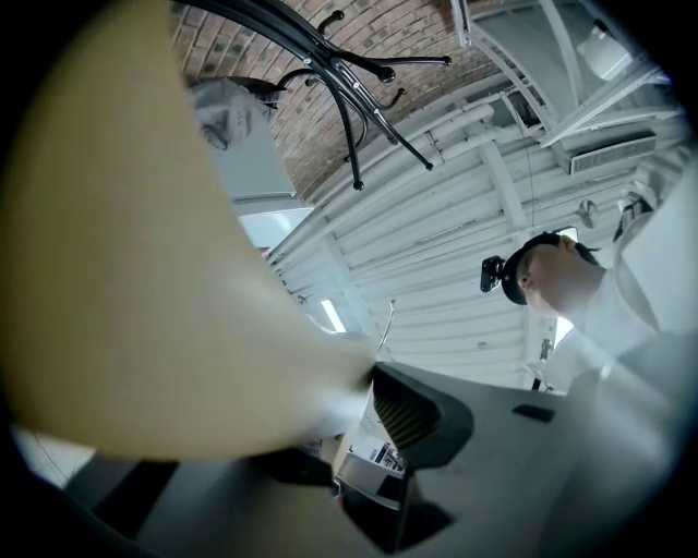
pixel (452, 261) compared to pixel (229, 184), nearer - Pixel (229, 184).
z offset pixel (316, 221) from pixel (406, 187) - 0.31 metres.
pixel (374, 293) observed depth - 2.21 metres.
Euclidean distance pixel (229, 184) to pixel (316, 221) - 1.58 metres.
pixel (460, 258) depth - 1.46 metres.
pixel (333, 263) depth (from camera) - 2.13 metres.
